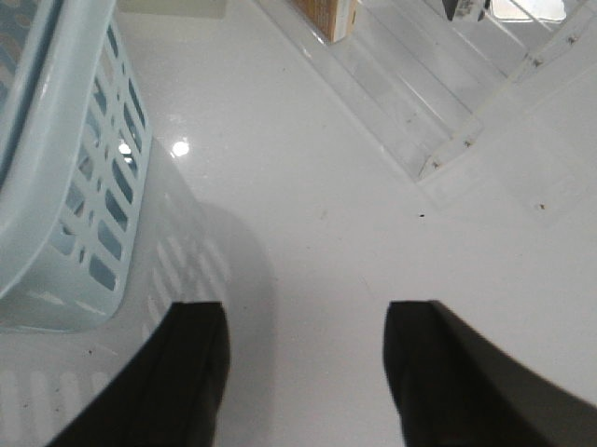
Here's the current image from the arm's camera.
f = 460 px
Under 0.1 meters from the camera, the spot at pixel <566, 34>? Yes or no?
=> No.
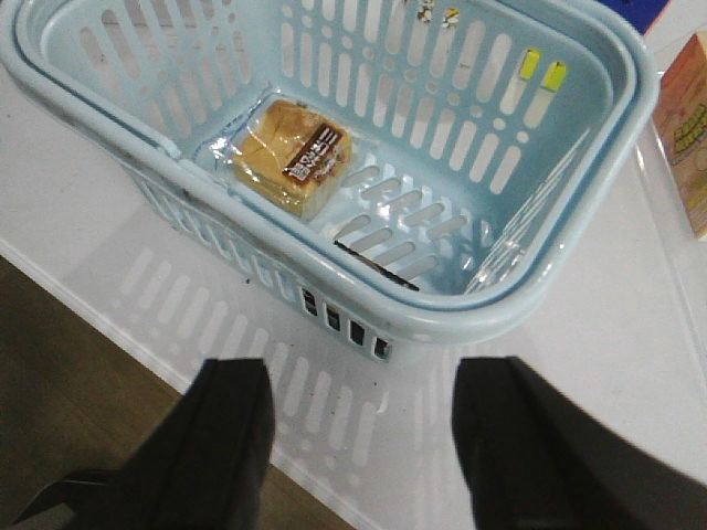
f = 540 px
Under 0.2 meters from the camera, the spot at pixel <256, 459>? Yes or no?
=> Yes.
